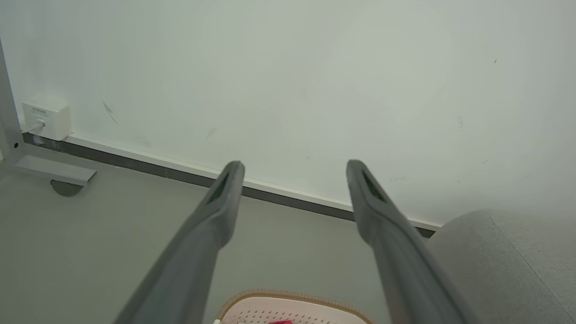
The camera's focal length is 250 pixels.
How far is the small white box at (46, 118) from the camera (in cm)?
62.8
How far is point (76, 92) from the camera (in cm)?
62.1
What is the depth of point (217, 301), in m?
0.53
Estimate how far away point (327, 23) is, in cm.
54.7
